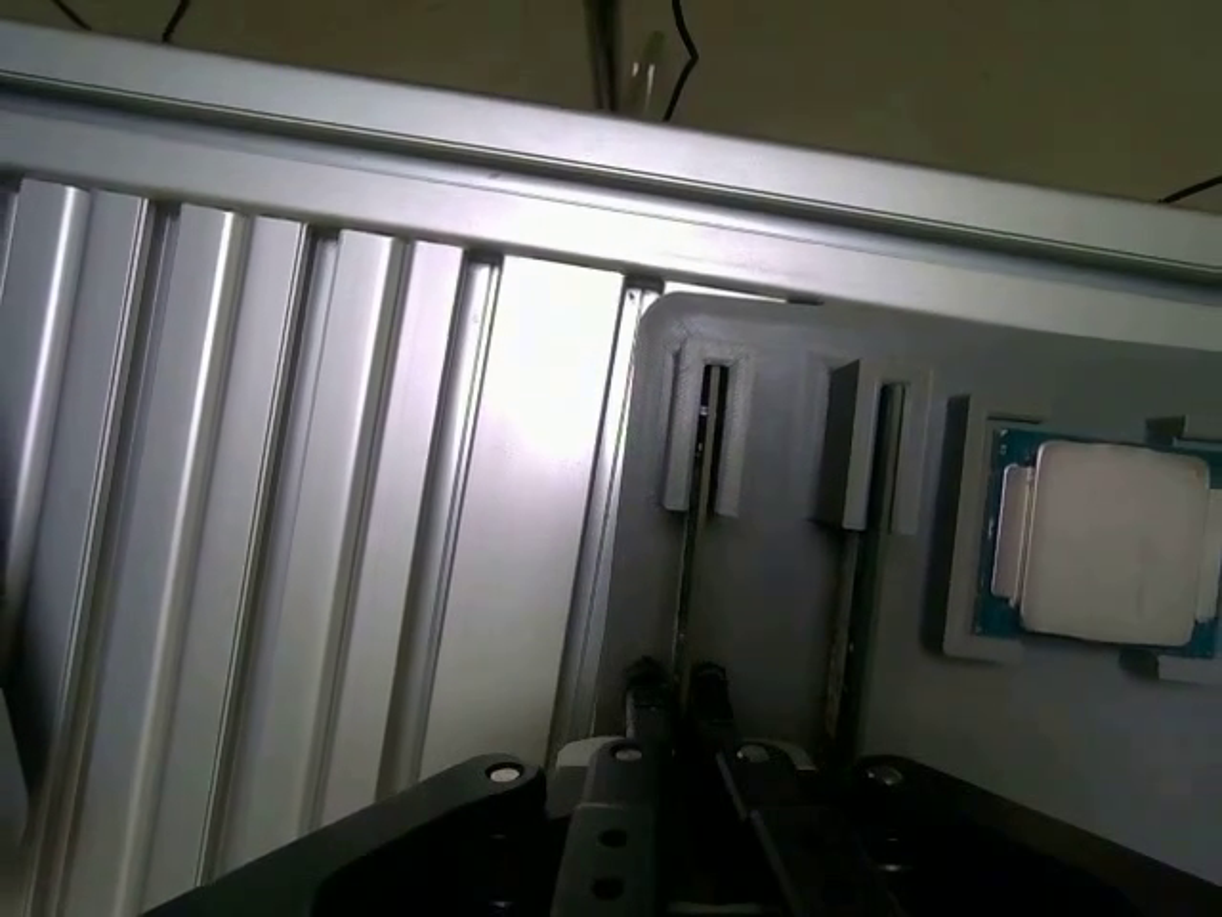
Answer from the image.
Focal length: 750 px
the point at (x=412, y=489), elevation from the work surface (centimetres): 0.0
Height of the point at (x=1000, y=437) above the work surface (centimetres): 1.8
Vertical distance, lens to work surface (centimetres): 18.2
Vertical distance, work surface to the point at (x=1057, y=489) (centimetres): 2.2
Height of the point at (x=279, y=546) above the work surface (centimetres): 0.0
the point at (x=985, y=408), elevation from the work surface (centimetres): 1.6
